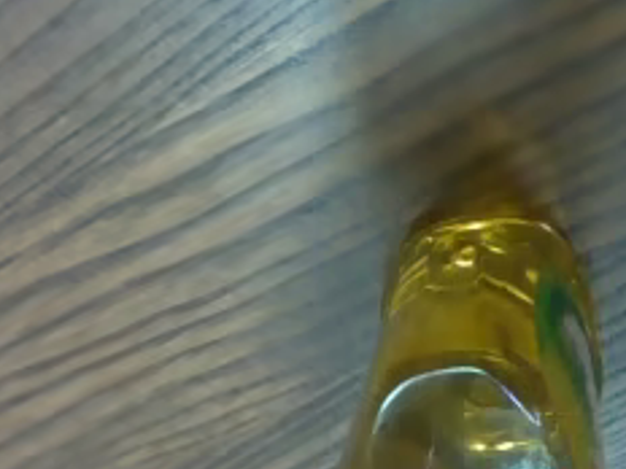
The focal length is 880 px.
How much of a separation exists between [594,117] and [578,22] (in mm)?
19

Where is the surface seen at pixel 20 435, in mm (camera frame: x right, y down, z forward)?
(-72, 51, 237)

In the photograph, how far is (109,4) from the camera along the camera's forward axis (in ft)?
0.614

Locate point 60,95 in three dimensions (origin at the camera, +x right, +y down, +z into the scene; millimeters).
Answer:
(-51, -29, 197)

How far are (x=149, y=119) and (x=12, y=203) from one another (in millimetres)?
40

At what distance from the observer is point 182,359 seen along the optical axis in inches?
8.56

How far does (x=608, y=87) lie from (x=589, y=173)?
1.9 cm

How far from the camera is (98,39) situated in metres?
0.190

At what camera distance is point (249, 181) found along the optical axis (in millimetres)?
195

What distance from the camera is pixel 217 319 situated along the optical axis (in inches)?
8.30

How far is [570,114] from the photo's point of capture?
17.3cm

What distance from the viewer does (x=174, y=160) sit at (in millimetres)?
197

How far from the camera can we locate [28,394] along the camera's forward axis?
9.10 inches

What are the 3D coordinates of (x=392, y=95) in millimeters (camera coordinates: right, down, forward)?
(17, -29, 180)

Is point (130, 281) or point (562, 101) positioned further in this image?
point (130, 281)

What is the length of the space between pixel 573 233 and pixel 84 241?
0.360ft

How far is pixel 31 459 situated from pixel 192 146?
3.91 inches

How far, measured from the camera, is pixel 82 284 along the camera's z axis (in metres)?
0.215

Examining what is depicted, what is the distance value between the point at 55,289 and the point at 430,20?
4.26 inches
